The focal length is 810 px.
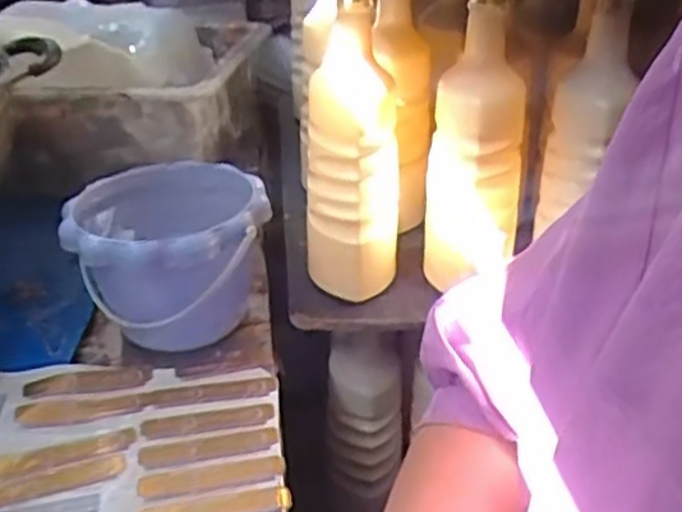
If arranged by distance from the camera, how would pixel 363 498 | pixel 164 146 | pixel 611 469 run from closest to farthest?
pixel 611 469
pixel 363 498
pixel 164 146

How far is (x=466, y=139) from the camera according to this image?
0.62m

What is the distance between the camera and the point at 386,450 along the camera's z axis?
0.78 meters

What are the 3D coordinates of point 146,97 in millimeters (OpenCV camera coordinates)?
(-214, -174, 901)

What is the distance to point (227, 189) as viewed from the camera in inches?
30.71

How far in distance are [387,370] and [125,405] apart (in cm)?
25.7

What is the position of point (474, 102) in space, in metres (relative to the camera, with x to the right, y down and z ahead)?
(0.101, -0.116, 0.613)

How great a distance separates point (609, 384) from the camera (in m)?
0.25

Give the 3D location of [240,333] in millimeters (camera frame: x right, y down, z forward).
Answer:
(-86, 67, 695)

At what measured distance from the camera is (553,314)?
0.978 ft

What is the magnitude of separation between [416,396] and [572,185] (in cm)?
25.7

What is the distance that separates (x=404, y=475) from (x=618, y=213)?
0.17 m

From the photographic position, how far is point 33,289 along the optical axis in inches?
30.78

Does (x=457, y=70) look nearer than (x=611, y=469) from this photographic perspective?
No

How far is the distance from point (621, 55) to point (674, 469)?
17.50 inches

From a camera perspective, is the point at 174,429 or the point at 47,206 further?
the point at 47,206

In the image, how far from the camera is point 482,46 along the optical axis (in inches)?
24.44

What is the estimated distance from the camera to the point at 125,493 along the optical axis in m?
0.53

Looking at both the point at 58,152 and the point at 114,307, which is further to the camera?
the point at 58,152

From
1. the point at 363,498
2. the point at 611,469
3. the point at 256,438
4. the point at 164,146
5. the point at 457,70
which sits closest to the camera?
the point at 611,469

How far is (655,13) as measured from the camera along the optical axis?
597 mm

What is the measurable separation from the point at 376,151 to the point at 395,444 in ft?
0.99

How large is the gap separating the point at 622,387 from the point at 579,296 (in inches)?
1.87
